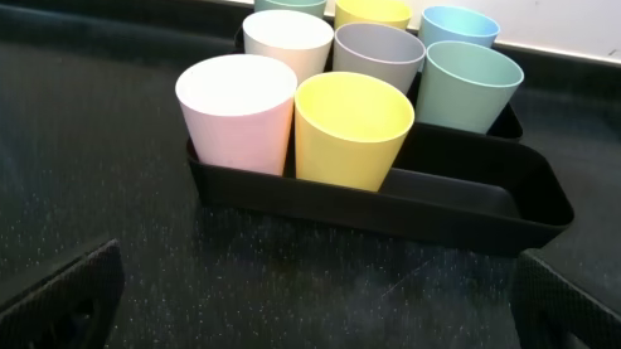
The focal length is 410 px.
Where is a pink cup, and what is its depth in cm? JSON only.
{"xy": [234, 90], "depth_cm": 29.0}
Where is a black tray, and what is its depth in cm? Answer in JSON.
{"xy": [470, 197], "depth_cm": 32.6}
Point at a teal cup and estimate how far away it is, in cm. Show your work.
Position in the image: (459, 110)
Opposite edges: (422, 78), (512, 94)
Apparent size = sqrt((512 - 422)^2 + (94 - 78)^2) = 91 px
Physical size ≈ 6.6 cm
Distance from the camera = focal length * physical size / apparent size = 410 * 6.6 / 91 = 29.7 cm
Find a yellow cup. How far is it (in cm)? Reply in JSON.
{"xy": [355, 115], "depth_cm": 29.9}
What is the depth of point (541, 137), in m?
0.40
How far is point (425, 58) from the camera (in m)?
0.33
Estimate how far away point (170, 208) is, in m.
0.29
